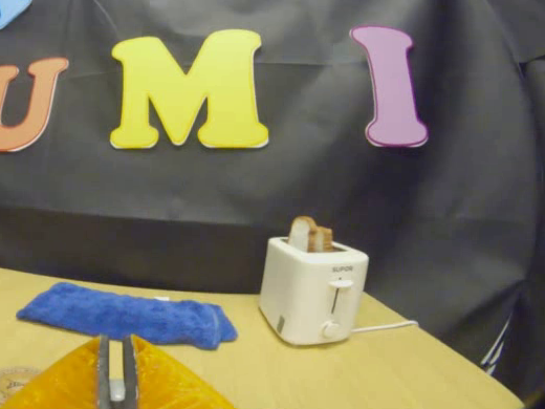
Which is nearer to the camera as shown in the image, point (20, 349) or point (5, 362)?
point (5, 362)

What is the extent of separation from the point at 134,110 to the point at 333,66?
0.473m

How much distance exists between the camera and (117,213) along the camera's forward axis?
2.361 ft

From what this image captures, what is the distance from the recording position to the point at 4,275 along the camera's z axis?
641 millimetres

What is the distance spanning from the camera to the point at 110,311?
521mm

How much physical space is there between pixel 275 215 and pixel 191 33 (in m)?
0.512

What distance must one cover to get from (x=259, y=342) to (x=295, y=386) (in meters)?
0.145

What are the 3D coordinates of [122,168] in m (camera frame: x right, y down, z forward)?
(-0.335, -0.097, 0.722)

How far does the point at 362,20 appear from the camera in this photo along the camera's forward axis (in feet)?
2.311

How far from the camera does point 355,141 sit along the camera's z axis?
711mm

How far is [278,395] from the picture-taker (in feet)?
1.209

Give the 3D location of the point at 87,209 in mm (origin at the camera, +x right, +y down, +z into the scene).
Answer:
(-424, 10, 714)

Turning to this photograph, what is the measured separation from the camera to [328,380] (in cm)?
41.3

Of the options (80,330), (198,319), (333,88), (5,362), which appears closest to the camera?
(5,362)

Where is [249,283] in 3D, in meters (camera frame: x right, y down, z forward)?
(-0.043, 0.197, 0.766)

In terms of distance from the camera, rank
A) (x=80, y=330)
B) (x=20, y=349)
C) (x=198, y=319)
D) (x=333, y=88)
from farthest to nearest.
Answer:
(x=333, y=88) → (x=198, y=319) → (x=80, y=330) → (x=20, y=349)

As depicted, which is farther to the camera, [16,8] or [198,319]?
[16,8]

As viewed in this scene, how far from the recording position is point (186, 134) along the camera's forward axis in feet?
2.384

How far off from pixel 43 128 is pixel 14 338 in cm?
61.5

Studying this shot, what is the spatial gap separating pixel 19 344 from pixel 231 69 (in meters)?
0.731

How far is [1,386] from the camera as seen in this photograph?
0.802 feet

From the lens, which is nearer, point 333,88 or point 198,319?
point 198,319

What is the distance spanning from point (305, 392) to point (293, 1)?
87.1 centimetres
